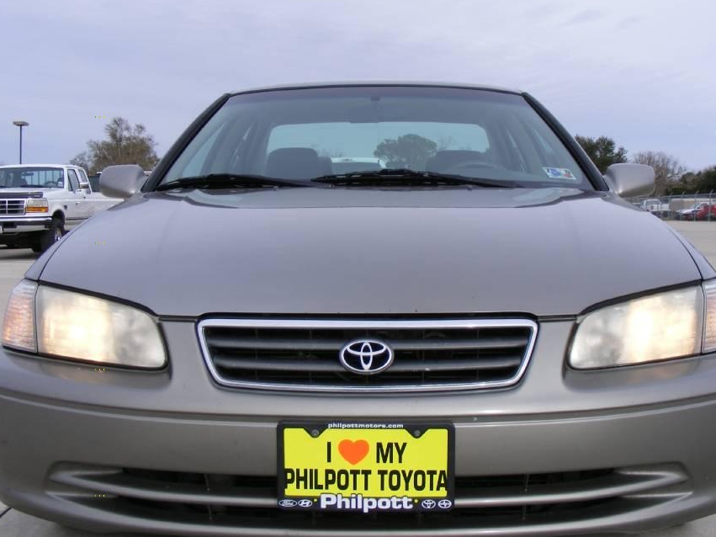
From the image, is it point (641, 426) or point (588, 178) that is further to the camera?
point (588, 178)

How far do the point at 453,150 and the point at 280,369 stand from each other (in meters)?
1.40

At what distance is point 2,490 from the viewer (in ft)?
5.75

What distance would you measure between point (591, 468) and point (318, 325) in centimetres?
64

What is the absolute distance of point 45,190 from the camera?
13830mm

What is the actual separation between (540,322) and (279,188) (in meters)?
1.08

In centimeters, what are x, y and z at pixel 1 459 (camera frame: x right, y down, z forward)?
(-81, 44, 174)

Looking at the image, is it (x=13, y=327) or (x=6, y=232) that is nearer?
(x=13, y=327)

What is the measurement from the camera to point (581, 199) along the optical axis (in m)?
2.35

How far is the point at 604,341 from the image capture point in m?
1.70

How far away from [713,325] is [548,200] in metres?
0.64

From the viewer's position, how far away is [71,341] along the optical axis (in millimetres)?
1778

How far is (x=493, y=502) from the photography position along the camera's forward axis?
5.20ft

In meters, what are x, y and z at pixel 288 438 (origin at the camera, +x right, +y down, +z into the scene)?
(-0.14, 0.35, 1.56)

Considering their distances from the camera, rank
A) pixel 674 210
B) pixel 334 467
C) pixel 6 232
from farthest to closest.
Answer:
pixel 674 210 → pixel 6 232 → pixel 334 467

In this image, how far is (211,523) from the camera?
63.4 inches

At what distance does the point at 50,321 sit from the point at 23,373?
0.14 meters

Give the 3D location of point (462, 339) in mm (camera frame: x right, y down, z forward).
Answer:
(223, 152, 1634)

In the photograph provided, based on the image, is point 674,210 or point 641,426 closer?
point 641,426

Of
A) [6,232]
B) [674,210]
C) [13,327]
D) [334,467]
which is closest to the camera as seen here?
[334,467]

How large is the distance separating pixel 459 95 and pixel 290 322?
172 cm

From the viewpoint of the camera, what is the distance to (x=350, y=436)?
1560 millimetres

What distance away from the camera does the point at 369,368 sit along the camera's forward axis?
1.60 m
